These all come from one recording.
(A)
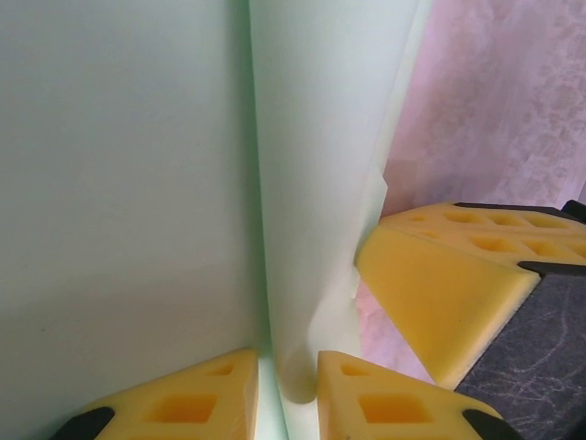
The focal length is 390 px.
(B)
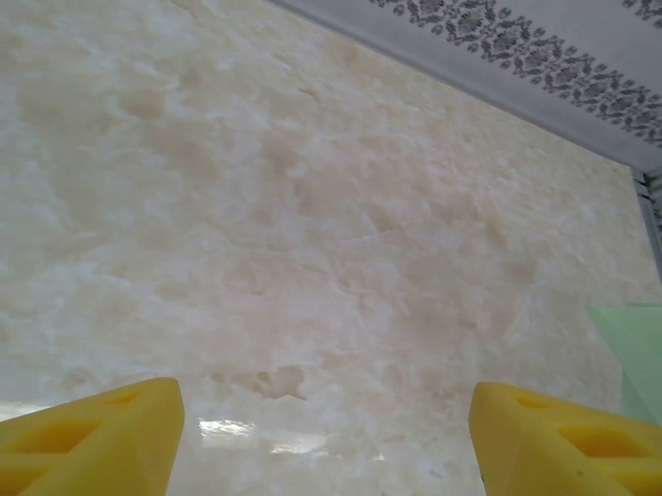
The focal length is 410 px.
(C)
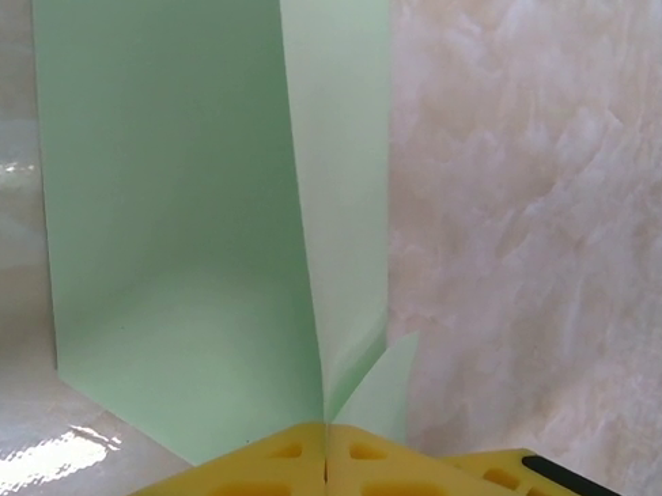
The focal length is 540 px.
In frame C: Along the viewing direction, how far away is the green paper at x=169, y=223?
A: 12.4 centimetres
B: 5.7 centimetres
A
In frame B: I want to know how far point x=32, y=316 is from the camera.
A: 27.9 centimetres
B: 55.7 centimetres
A
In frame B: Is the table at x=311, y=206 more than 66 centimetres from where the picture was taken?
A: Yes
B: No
B
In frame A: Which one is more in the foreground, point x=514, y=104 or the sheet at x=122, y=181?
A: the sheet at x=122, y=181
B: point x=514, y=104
A
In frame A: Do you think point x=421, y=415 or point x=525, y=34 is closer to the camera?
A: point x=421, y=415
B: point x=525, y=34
A
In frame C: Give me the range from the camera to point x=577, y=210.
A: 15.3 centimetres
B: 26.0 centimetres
B
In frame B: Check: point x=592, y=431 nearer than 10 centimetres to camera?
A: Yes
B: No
A
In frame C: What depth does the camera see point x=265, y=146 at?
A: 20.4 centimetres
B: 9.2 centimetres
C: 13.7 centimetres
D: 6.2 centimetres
C
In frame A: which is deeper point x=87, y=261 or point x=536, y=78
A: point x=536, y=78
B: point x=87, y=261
A
